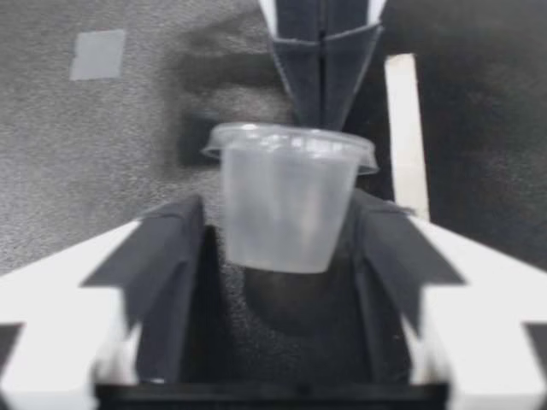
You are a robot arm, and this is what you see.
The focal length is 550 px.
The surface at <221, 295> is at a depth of 15.9 cm.
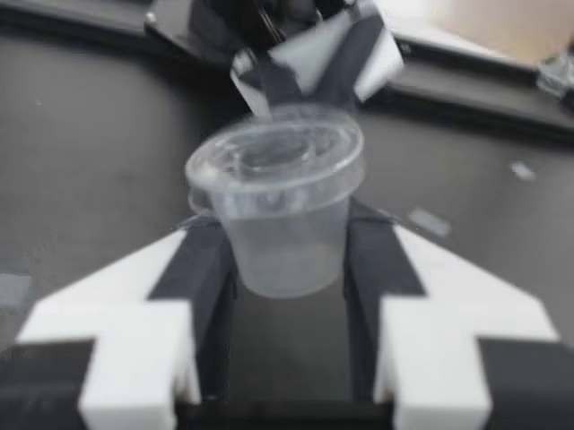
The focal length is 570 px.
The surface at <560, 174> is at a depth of 55.2 cm.
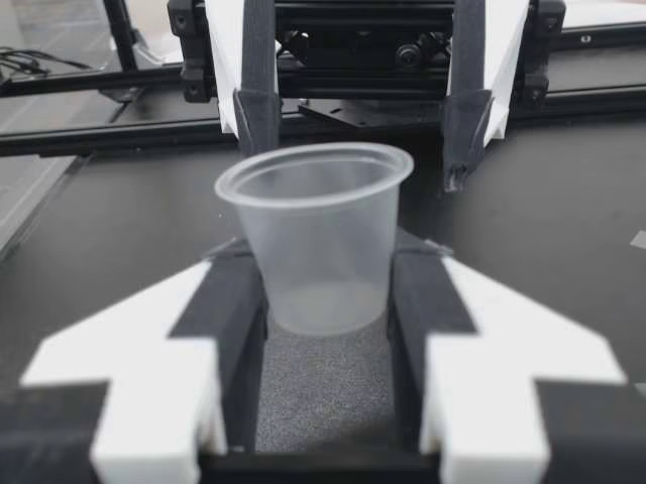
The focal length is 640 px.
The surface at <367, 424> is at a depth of 31.8 cm.
